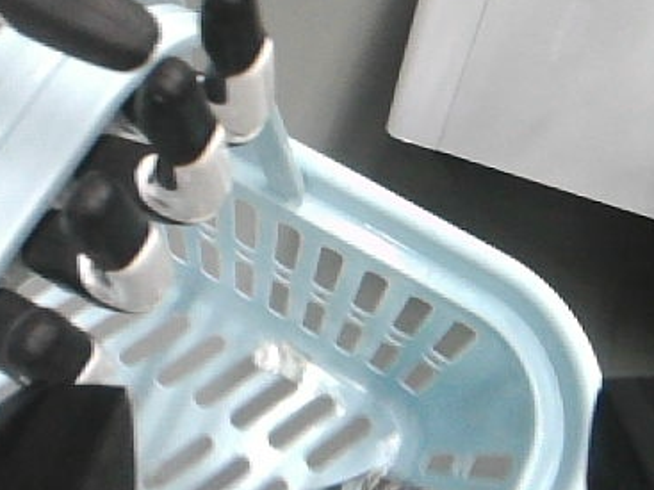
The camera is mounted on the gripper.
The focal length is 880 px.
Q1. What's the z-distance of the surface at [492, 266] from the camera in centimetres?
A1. 28.9 centimeters

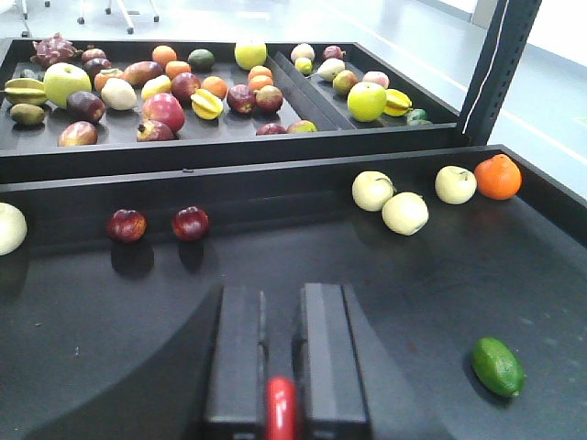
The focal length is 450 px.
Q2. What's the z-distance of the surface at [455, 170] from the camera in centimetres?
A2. 94.8 centimeters

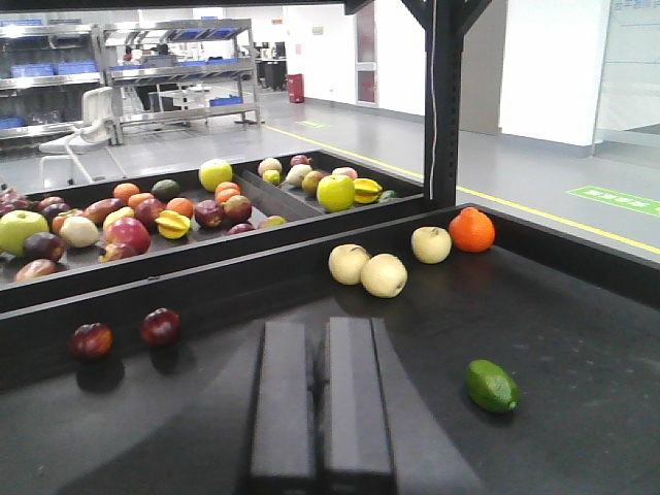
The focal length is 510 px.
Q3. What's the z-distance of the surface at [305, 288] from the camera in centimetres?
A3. 100.6 centimeters

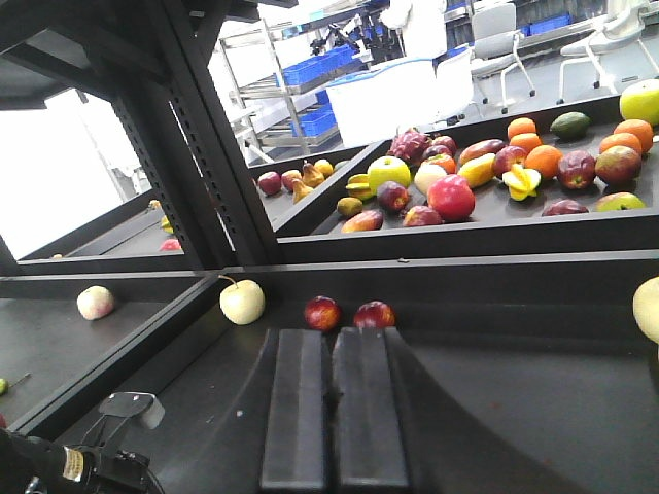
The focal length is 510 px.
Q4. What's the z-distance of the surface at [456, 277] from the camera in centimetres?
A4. 77.8 centimeters

